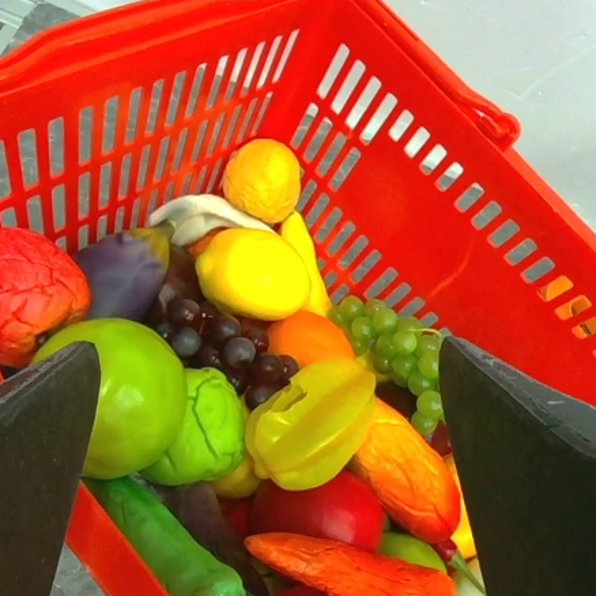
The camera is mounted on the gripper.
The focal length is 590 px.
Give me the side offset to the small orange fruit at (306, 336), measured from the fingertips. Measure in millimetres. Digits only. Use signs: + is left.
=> -26
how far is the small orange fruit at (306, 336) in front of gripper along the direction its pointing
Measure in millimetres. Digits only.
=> 157
